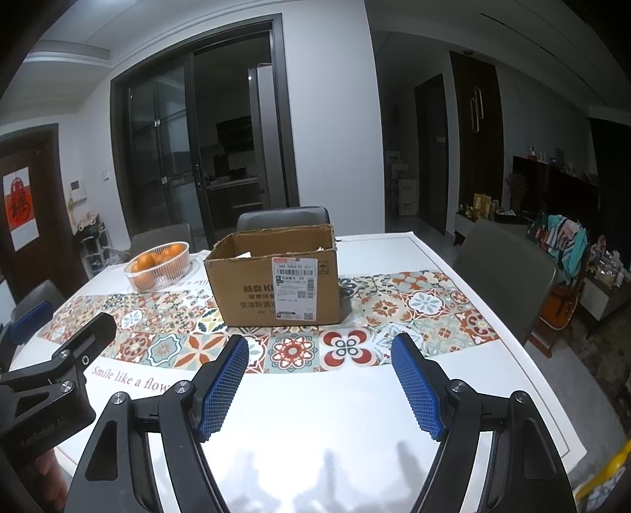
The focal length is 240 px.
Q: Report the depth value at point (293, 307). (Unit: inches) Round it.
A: Point (293, 307) sits about 17in away.
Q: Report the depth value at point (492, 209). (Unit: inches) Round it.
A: Point (492, 209) sits about 82in away.
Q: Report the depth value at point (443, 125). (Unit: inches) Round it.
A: Point (443, 125) sits about 92in away.
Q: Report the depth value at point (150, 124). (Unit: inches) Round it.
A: Point (150, 124) sits about 54in away.
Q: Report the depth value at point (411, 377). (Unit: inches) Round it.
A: Point (411, 377) sits about 4in away.
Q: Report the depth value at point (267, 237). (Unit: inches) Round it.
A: Point (267, 237) sits about 21in away.
